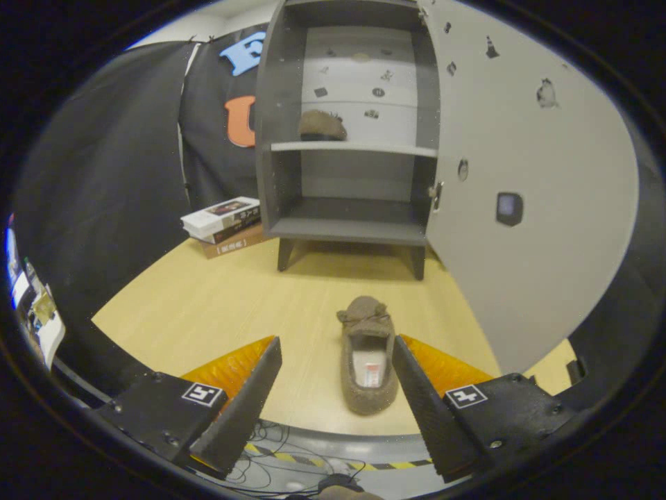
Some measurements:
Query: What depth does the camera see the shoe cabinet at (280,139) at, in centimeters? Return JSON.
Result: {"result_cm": 19.5}
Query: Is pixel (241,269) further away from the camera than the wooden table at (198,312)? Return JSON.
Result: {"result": true}
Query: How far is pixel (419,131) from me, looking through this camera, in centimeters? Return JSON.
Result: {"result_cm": 22.1}
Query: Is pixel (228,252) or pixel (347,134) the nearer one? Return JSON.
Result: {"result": "pixel (347,134)"}
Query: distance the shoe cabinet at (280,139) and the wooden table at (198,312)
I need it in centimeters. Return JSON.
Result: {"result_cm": 20.9}
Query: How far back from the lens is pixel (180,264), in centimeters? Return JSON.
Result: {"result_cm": 26.0}
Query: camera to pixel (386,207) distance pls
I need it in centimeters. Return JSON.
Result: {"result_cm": 27.8}
